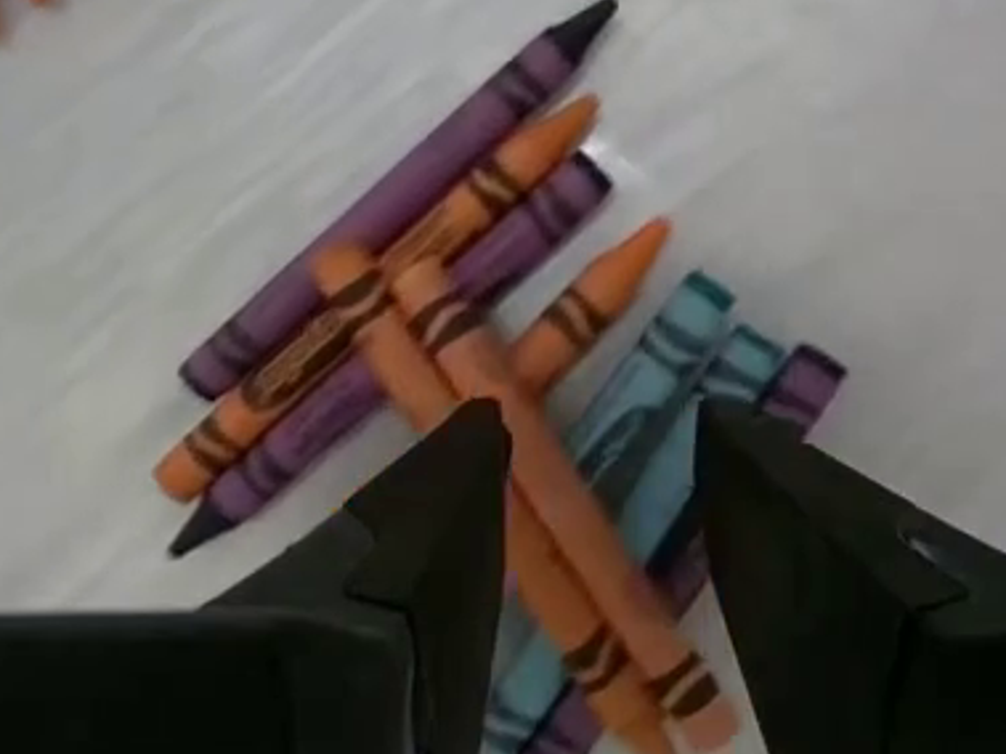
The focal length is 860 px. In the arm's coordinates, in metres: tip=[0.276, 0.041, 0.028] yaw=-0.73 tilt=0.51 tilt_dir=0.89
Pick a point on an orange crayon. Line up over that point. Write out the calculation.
Orange crayon: pixel (550, 521)
Where the gripper would land: (591, 441)
Offset right in the picture: about -0.007 m
Offset up in the picture: about -0.012 m
Picture right, in the arm's axes = (cos(yaw), sin(yaw)) = (cos(-0.73), sin(-0.73)) = (0.745, -0.667)
Picture up, in the arm's axes = (-sin(yaw), cos(yaw)) = (0.667, 0.745)
Move = offset right * picture right + offset up * picture up = -0.007 * (0.745, -0.667) + (-0.012) * (0.667, 0.745) = (-0.013, -0.004) m
Goal = tip + move = (0.276, 0.041) + (-0.013, -0.004) = (0.263, 0.037) m
Distance to move = sqrt((-0.013)^2 + (-0.004)^2) = 0.014 m
Already lined up (within 0.02 m)? 0.014 < 0.02, so yes
